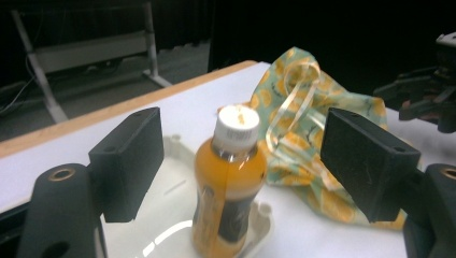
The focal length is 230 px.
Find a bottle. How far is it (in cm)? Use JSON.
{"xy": [230, 160], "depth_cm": 17.6}
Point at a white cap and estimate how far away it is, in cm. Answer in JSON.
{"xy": [238, 119], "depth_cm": 17.4}
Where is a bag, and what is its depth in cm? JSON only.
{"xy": [297, 92], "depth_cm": 35.7}
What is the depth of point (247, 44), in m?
1.670
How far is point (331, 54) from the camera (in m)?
1.263
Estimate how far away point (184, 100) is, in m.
0.505
